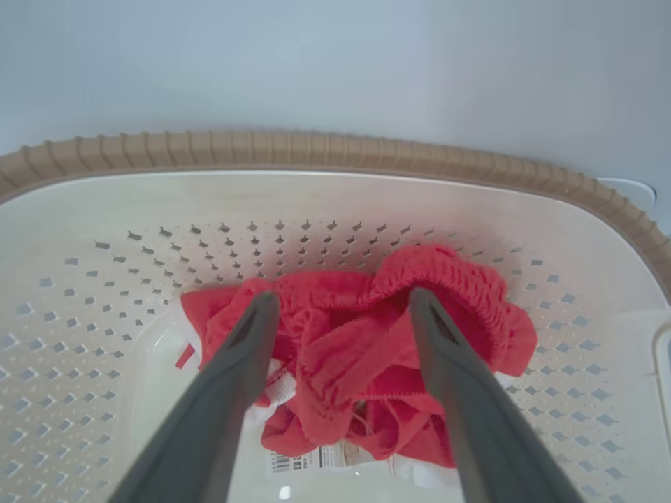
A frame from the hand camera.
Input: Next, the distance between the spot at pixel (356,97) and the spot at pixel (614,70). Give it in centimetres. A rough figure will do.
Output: approximately 10 cm
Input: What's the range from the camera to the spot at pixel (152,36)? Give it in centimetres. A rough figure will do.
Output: approximately 11 cm
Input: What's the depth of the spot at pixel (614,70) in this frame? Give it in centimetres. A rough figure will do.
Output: approximately 12 cm
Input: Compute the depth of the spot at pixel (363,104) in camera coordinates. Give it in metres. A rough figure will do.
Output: approximately 0.14 m
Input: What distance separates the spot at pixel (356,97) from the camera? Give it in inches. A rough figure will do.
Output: approximately 5 in
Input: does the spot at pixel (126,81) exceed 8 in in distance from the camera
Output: no
